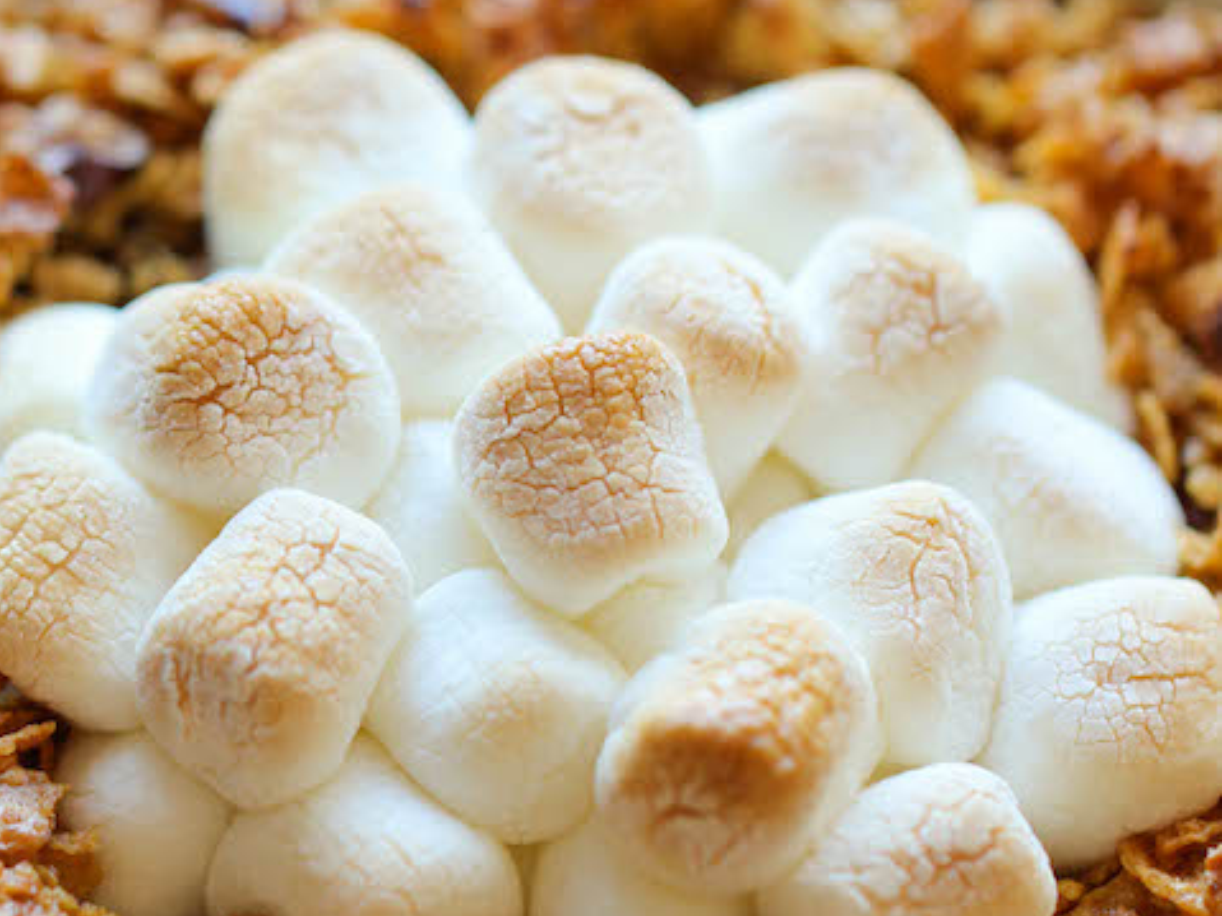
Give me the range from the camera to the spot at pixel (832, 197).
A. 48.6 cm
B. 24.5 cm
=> B
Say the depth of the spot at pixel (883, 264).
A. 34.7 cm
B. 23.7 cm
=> B
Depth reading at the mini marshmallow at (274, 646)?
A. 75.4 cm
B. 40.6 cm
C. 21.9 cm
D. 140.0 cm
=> C
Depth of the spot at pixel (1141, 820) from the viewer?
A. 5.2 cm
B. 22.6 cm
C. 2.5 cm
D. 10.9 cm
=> B
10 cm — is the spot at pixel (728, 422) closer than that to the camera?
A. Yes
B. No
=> B
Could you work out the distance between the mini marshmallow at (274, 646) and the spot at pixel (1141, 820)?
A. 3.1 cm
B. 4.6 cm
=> B
